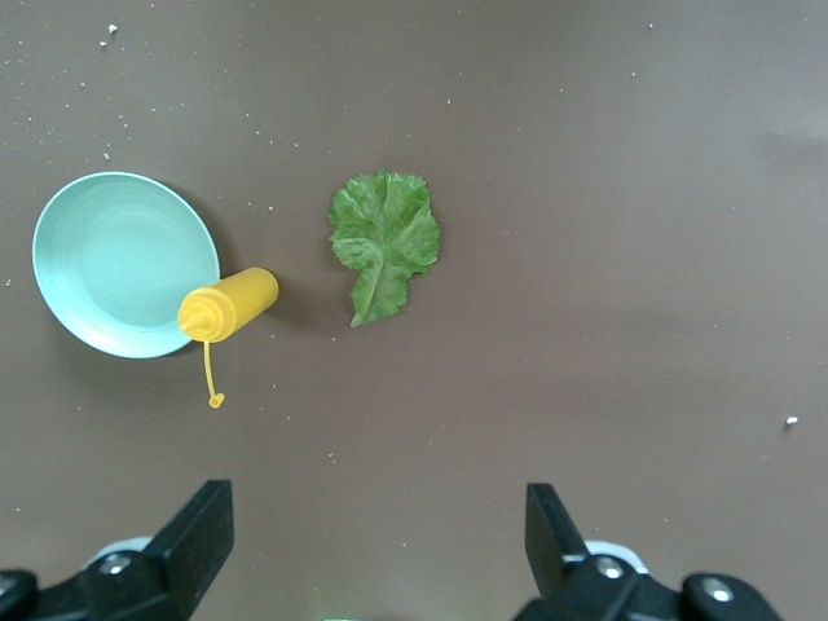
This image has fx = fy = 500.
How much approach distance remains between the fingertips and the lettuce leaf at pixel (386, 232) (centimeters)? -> 37.8 centimeters.
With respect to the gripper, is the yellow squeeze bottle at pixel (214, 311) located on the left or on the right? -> Left.
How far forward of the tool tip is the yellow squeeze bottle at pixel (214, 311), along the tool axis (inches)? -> 9.7 inches.
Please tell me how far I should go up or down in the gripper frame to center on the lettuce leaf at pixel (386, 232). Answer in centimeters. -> Up: 10.1 centimeters.
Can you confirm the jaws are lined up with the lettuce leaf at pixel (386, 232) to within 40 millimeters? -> No.
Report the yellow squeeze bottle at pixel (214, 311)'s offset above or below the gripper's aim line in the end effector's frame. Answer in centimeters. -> Up: 3.3 centimeters.
